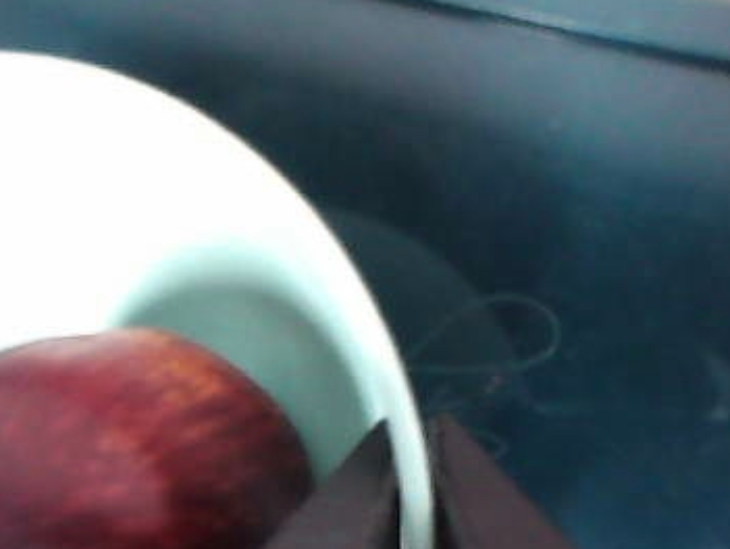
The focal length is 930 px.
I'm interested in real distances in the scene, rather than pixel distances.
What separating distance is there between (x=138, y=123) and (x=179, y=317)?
0.112ft

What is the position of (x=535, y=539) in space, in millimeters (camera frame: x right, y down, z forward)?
(16, 25, 90)

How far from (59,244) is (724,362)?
0.103 m

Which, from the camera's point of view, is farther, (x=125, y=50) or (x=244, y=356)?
(x=125, y=50)

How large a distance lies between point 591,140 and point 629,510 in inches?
2.34

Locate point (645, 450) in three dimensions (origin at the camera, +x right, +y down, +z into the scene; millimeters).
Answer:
(44, 27, 146)

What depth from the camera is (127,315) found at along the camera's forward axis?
0.148 metres

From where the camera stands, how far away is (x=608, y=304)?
0.150 meters

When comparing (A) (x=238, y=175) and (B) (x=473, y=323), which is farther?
(B) (x=473, y=323)

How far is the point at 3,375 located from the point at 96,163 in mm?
32

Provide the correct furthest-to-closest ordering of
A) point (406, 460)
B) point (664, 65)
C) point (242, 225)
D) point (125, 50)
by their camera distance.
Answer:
point (125, 50) → point (664, 65) → point (242, 225) → point (406, 460)

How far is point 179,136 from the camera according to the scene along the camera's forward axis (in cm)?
12.3

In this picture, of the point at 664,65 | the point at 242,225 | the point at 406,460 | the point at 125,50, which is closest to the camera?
the point at 406,460

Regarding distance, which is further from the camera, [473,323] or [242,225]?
[473,323]

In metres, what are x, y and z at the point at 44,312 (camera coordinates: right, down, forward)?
(-0.050, 0.006, 0.150)

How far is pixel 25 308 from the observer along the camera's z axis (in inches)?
5.87

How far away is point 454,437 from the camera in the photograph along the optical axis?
0.375ft

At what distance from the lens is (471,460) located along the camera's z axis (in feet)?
0.354

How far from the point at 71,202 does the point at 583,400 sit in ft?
0.275

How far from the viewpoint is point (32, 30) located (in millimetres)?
182

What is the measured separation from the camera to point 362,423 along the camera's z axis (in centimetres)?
12.6

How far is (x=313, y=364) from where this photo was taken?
13.3cm
